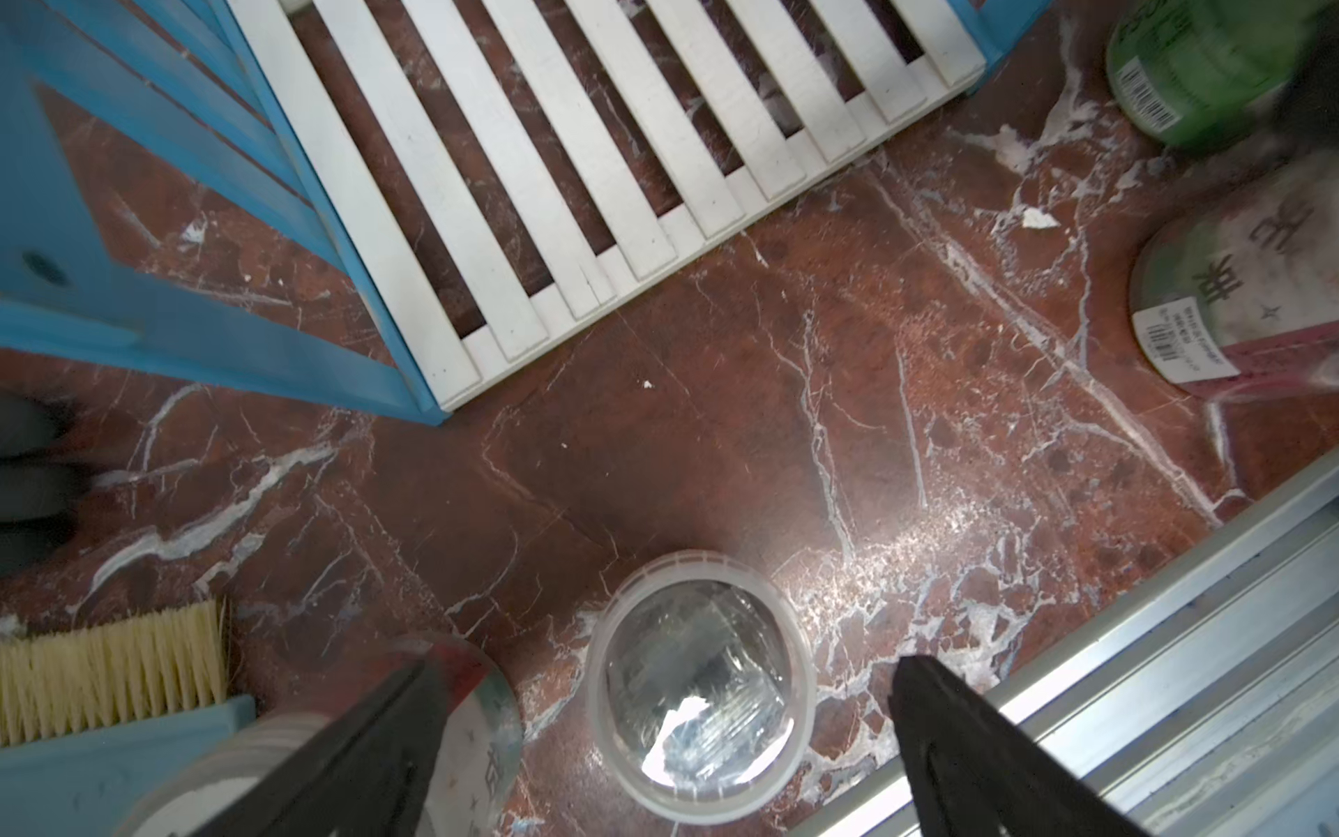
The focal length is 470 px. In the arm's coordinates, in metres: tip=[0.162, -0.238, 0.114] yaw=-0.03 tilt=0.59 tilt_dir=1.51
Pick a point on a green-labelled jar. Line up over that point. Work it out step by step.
Green-labelled jar: pixel (1201, 59)
Where the gripper would land: (663, 616)
Gap right in the image ≈ 0.219 m
Gap up in the image ≈ 0.196 m
Image right, in the arm's axes = (cos(yaw), sin(yaw)) = (cos(-0.03), sin(-0.03)) = (1.000, -0.030)
Image up, in the arm's axes = (-sin(yaw), cos(yaw)) = (0.030, 1.000)
Move = gap right * image right + gap up * image up = 0.219 * (1.000, -0.030) + 0.196 * (0.030, 1.000) = (0.225, 0.189) m
Goal = tip + move = (0.162, -0.238) + (0.225, 0.189) = (0.387, -0.049) m
Distance to move = sqrt(0.225^2 + 0.189^2) = 0.294 m
Lined up already (within 0.02 m)? 0.294 >= 0.02, so no
